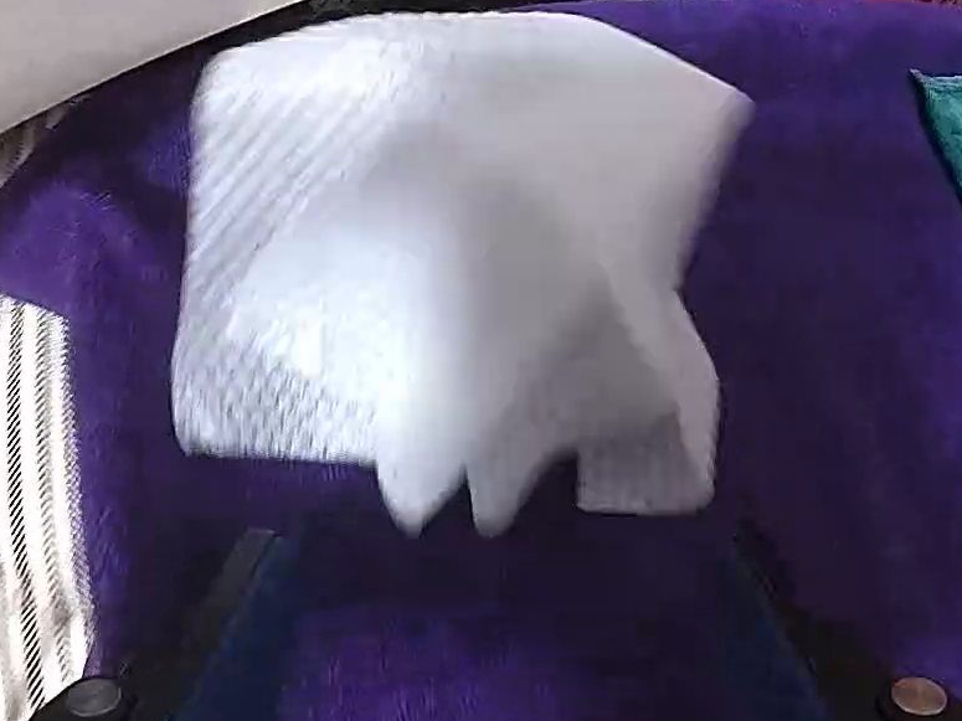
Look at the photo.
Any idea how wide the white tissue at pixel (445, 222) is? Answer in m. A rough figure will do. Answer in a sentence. The white tissue at pixel (445, 222) has a width of 0.09 metres.
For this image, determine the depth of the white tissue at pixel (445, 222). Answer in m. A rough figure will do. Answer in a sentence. The camera is separated from the white tissue at pixel (445, 222) by 0.13 metres.
